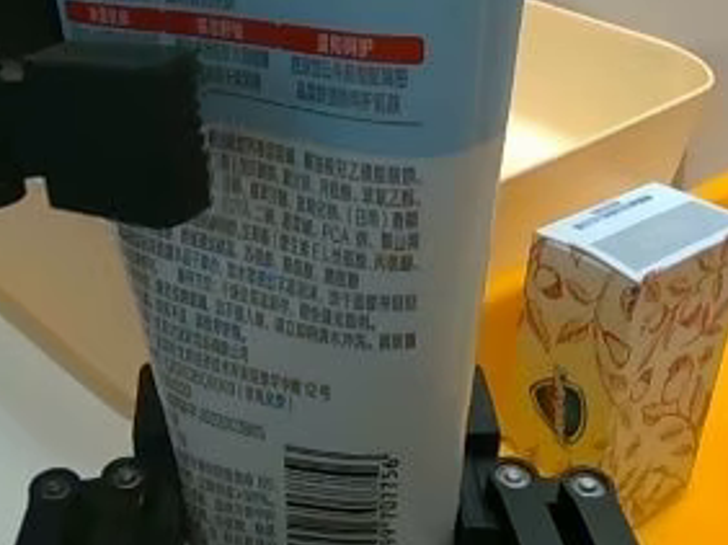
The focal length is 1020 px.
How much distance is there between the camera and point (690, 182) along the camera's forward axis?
55.0cm

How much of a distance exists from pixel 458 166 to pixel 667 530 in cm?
25.4

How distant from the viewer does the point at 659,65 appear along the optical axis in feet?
1.742

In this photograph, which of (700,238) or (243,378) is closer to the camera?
(243,378)

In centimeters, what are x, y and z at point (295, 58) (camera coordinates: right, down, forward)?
(-0.8, -2.4, 11.2)

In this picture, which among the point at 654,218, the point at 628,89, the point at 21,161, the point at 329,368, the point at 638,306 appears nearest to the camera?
the point at 21,161

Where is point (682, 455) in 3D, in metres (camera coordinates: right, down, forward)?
(0.099, 0.057, 0.337)

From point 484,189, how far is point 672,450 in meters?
0.228

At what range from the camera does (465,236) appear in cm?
12.5

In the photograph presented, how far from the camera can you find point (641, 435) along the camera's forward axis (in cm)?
30.8

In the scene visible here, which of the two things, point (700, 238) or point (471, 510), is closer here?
point (471, 510)

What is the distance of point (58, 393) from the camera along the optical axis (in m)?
0.359

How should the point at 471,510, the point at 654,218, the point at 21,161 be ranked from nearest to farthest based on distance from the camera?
the point at 21,161, the point at 471,510, the point at 654,218

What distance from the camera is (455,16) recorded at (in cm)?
10.7

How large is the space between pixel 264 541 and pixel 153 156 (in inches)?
2.44

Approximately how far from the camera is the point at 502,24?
0.363 ft

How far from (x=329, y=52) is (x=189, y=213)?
2.5cm

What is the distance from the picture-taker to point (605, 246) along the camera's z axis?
0.929ft

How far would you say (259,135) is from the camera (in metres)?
0.118

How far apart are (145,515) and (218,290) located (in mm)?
37

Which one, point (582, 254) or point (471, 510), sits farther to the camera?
point (582, 254)

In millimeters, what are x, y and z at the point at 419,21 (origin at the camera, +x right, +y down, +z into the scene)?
(6, -26, 107)

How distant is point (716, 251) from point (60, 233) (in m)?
0.212
